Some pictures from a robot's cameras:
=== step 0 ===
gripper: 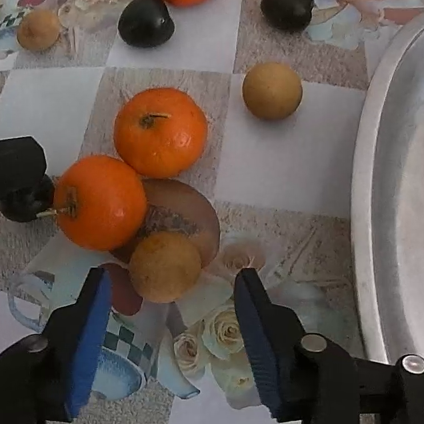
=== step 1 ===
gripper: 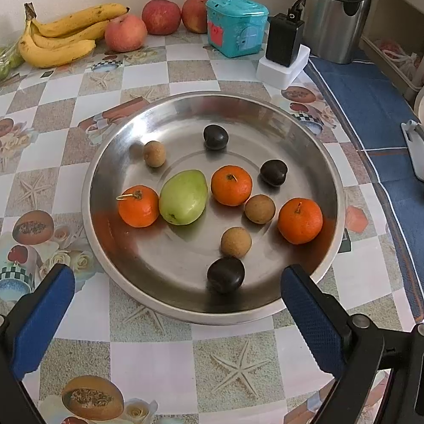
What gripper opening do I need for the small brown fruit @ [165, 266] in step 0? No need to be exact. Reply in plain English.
28 millimeters
